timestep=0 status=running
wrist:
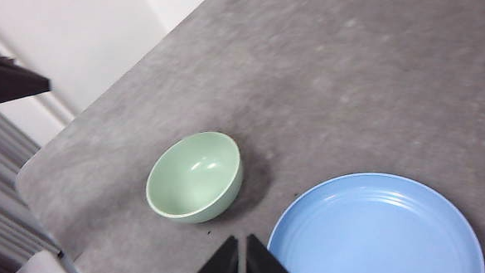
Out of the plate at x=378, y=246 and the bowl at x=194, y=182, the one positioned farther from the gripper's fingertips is the bowl.
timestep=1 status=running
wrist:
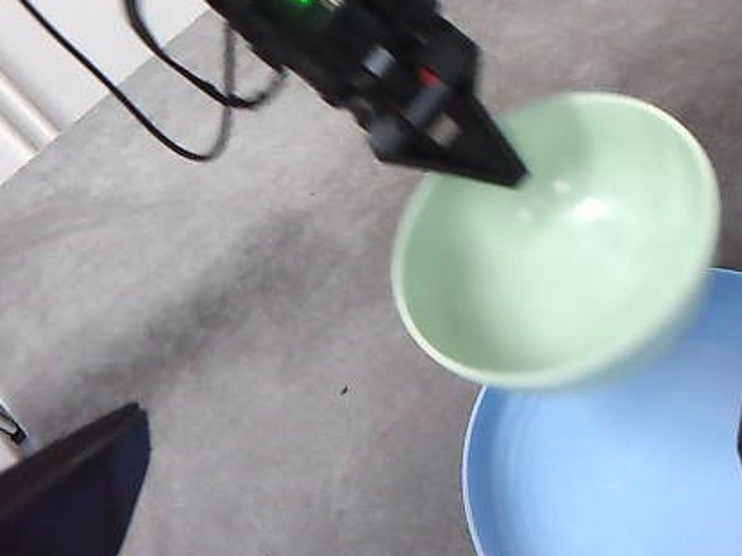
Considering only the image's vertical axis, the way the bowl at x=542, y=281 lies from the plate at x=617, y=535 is up.
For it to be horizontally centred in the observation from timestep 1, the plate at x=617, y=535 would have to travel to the left.
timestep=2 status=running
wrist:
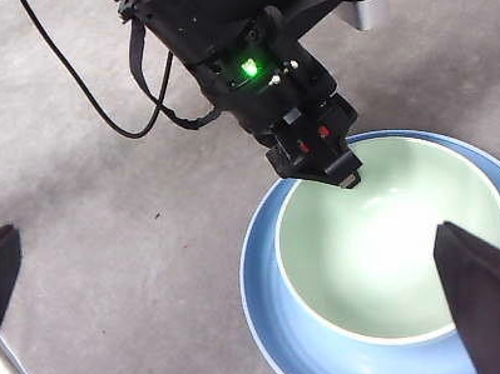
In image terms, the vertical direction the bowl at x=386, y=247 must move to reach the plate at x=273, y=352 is down.
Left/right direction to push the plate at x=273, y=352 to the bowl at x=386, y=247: right.
